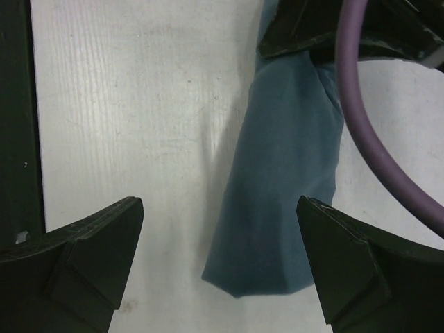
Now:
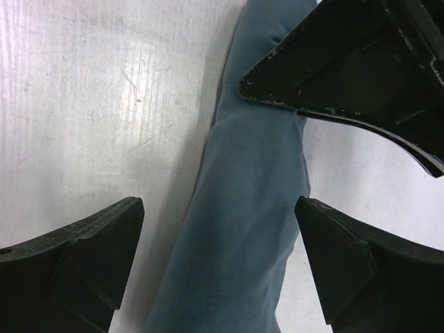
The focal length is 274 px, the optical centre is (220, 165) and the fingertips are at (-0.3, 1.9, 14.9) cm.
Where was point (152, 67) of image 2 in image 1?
[196, 55]
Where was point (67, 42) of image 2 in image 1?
[137, 49]
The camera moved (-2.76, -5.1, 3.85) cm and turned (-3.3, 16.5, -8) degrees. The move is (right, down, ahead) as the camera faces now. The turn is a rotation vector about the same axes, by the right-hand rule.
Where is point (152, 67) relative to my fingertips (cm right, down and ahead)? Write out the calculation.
Same point in image 1: (196, 55)
Lens distortion: small
Corrected for the turn = (196, 55) rotated by (3.3, -16.5, 8) degrees = (129, 20)
Shift in y = 20 - 67 = -47 px
Pixels from centre = 20 - 165 = -145 px
Depth = (focal length · move down - pixels from centre · move ahead) / shift = (274 · (-5.1) - (-145) · 3.85) / (-47) = (-1397.4 - (-558.25)) / (-47) = -839.15 / (-47) = 17.9 cm
Right of the camera = (x - centre x) · depth / focal length = (152 - 220) · 17.9 / 274 = -4.4 cm
Down from the camera = (y - centre y) · depth / focal length = (67 - 165) · 17.9 / 274 = -6.4 cm
From the fingertips = (right, down, depth) - fingertips = (-4.4, -6.4, 17.9) - (-0.3, 1.9, 14.9) = (-4.1, -8.3, 3.0) cm
Would closing now pinch that exact spot? no
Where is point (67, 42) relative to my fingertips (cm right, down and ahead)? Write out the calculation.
Same point in image 1: (137, 49)
Lens distortion: small
Corrected for the turn = (137, 49) rotated by (3.3, -16.5, 8) degrees = (58, -6)
Shift in y = -6 - 42 = -48 px
Pixels from centre = -6 - 165 = -171 px
Depth = (focal length · move down - pixels from centre · move ahead) / shift = (274 · (-5.1) - (-171) · 3.85) / (-48) = (-1397.4 - (-658.35)) / (-48) = -739.05 / (-48) = 15.4 cm
Right of the camera ≈ -8.7 cm
Down from the camera ≈ -7.1 cm
From the fingertips = (right, down, depth) - fingertips = (-8.7, -7.1, 15.4) - (-0.3, 1.9, 14.9) = (-8.4, -9.0, 0.5) cm
Would closing now pinch that exact spot? no
